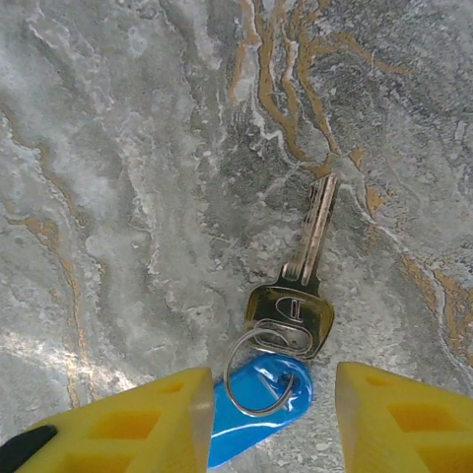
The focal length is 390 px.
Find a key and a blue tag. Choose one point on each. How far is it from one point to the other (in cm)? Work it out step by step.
Key: pixel (287, 305), depth ≈ 10.9 cm
Blue tag: pixel (259, 383), depth ≈ 11.3 cm
Offset in the image plane ≈ 2.5 cm
Depth offset = 11.3 − 10.9 = 0.4 cm
Straight-line distance = √(offset in the image plane² + depth offset²) = √(2.5² + 0.4²) = 2.5 cm
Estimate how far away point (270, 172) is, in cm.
10.5
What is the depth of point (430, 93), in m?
0.102
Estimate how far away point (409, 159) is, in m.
0.105
